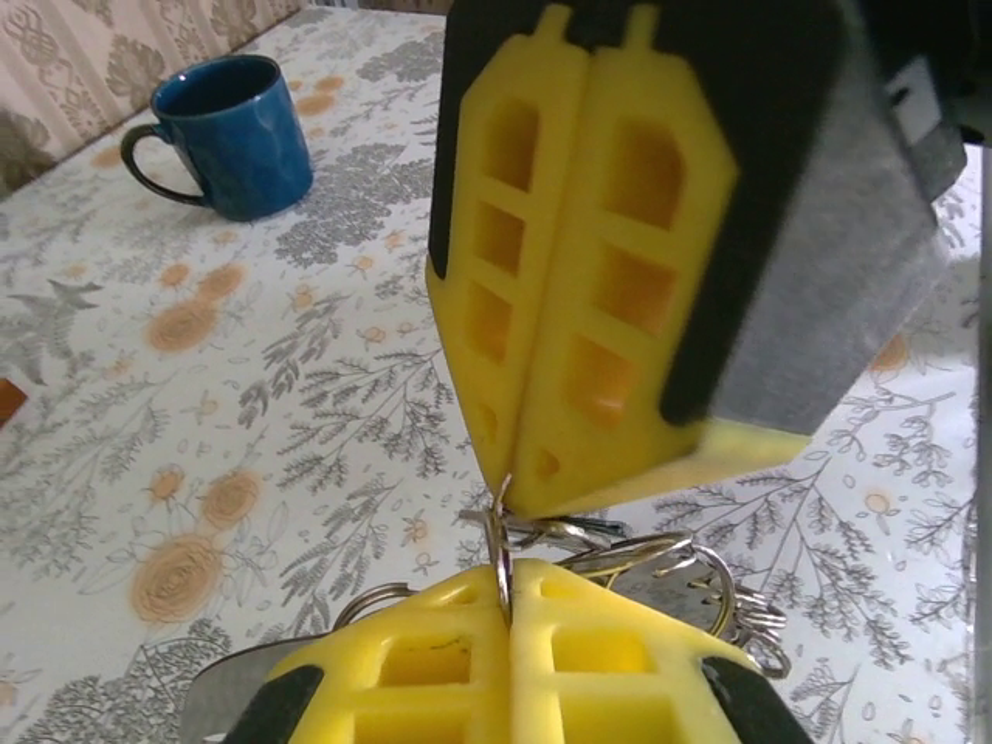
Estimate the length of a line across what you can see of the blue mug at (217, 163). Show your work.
Real size ≈ 11.0 cm
Edges: (187, 69), (236, 221)
Size in the image = sqrt((236 - 187)^2 + (221 - 69)^2) = 160 px
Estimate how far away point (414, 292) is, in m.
0.378
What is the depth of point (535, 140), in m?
0.076
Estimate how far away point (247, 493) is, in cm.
29.7
